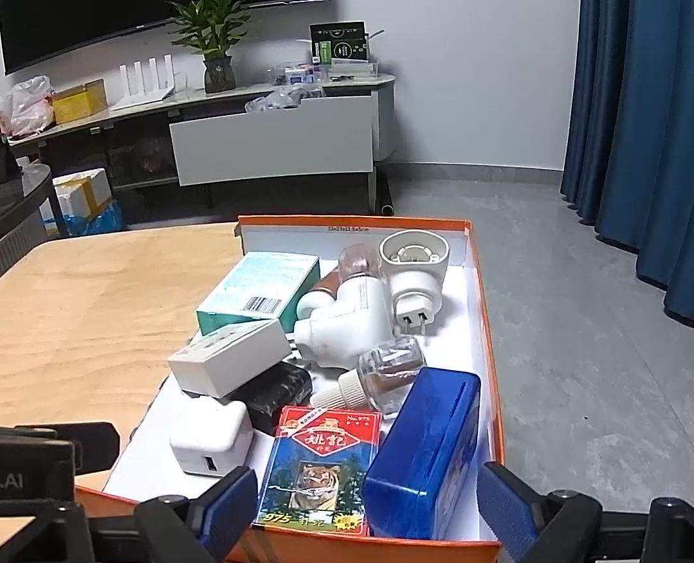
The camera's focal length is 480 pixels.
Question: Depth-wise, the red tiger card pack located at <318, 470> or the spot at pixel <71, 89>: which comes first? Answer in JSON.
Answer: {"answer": "red tiger card pack located at <318, 470>"}

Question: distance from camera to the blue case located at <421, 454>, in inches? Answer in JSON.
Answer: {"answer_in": 8.3}

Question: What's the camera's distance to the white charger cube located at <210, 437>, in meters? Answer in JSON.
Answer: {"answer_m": 0.269}

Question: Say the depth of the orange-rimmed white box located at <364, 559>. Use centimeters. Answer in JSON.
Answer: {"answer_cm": 19.7}

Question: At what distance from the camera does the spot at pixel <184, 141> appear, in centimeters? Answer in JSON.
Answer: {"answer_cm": 132.9}

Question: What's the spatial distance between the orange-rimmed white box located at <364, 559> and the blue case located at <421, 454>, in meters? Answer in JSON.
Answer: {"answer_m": 0.058}

